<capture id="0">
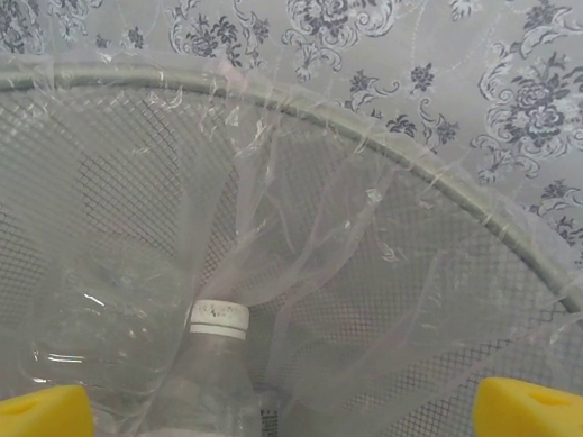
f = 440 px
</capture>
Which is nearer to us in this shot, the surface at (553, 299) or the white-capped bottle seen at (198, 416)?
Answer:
the surface at (553, 299)
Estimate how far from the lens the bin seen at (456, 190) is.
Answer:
0.162 m
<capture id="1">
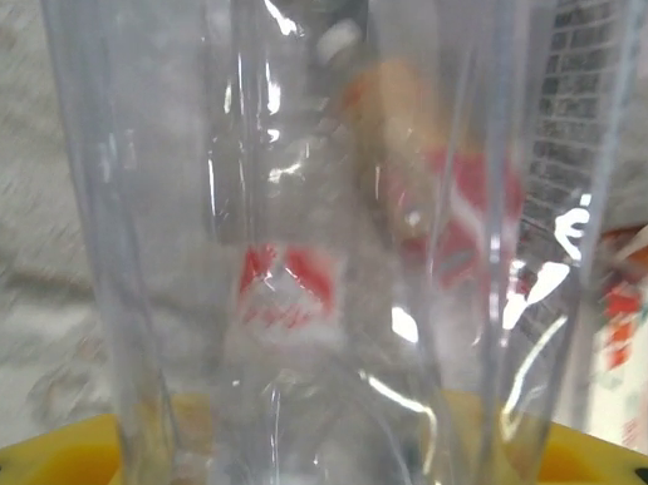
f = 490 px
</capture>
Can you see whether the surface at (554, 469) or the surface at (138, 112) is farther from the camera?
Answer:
the surface at (138, 112)
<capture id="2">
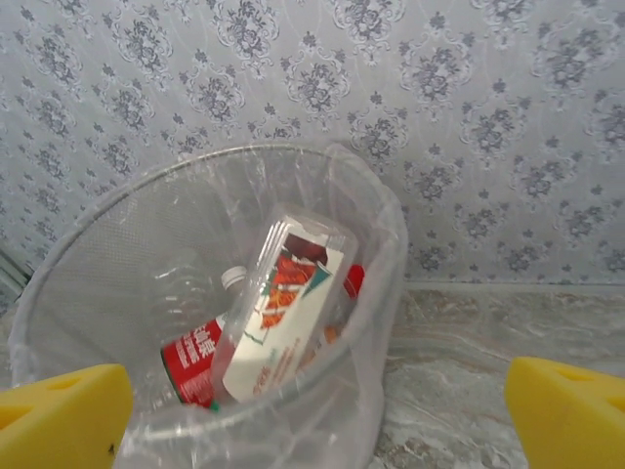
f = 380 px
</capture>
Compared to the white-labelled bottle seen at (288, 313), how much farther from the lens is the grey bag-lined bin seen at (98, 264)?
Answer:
0.075 m
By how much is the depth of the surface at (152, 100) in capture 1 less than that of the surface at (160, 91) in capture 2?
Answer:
0.132 m
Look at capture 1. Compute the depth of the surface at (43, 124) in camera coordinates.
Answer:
0.274 m
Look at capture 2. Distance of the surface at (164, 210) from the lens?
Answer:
0.365 m
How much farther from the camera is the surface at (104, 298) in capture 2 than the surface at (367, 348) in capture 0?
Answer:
0.107 m
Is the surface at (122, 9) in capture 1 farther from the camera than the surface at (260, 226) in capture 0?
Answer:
yes
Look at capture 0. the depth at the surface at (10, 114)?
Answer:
0.130 m
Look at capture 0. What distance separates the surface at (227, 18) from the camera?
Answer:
0.252 m
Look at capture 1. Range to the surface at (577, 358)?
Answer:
0.281 m
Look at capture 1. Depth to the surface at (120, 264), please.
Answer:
0.263 m
